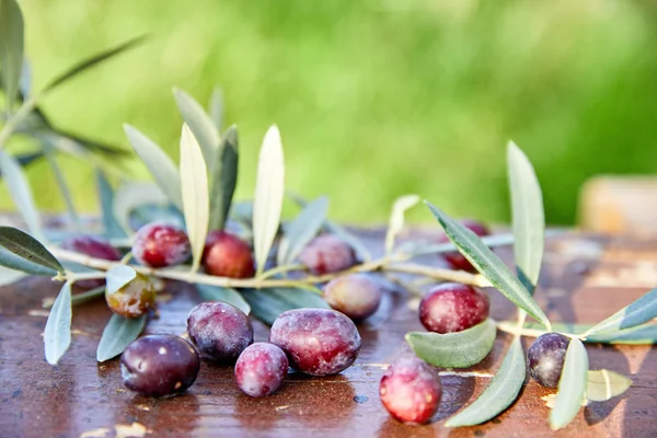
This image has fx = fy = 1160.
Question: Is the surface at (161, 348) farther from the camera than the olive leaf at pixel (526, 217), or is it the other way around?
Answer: olive leaf at pixel (526, 217)

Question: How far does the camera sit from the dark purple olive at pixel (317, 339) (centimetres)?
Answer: 30.4

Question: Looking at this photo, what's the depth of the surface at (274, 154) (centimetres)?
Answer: 33.5

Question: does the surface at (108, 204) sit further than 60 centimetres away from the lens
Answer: no

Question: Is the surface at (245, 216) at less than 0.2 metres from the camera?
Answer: no

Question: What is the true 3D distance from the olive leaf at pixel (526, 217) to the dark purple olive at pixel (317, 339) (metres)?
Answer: 0.082

